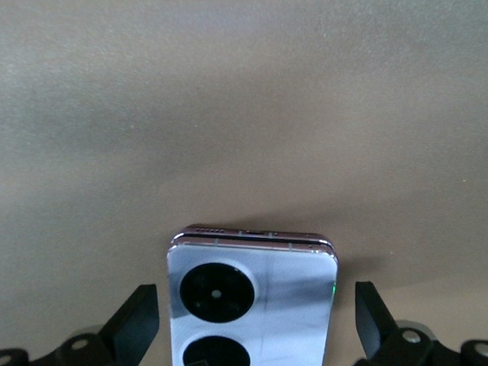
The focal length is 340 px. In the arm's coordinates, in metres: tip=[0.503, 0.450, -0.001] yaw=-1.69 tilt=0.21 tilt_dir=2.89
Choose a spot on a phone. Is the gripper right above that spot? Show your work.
Phone: at (253, 304)
Spot straight below the gripper: (256, 288)
Gap right in the picture: about 0.000 m
Gap up in the picture: about 0.006 m, ignoring height (the point only appears below the landing spot because of the viewpoint)
Picture right, in the arm's axes = (cos(yaw), sin(yaw)) = (cos(-1.69), sin(-1.69)) = (-0.119, -0.993)
Picture up, in the arm's axes = (-sin(yaw), cos(yaw)) = (0.993, -0.119)
Move = gap right * picture right + gap up * picture up = 0.000 * (-0.119, -0.993) + 0.006 * (0.993, -0.119) = (0.006, -0.001) m
New position = tip + move = (0.503, 0.450) + (0.006, -0.001) = (0.509, 0.449) m
Distance to move = sqrt(0.006^2 + (-0.001)^2) = 0.006 m
Lined up (within 0.02 m)? 0.006 < 0.02, so yes
